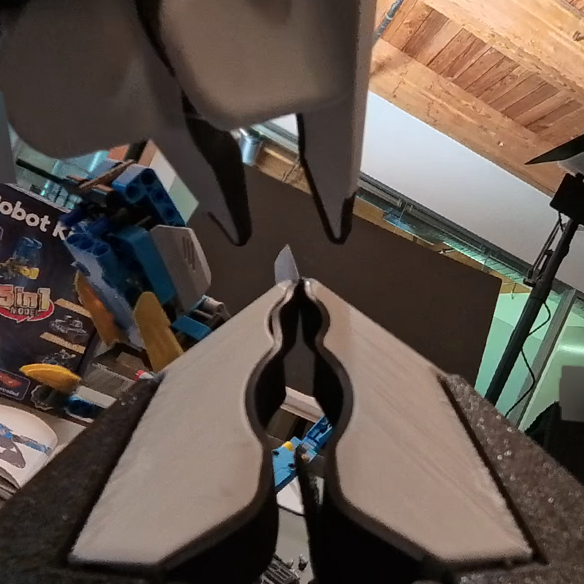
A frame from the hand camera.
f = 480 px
pixel x=403, y=294 camera range: 26 inches
3D distance between pixel x=403, y=294 and pixel x=153, y=181: 21 inches
farther target (pixel x=501, y=144, pixel x=542, y=291): pixel x=501, y=144
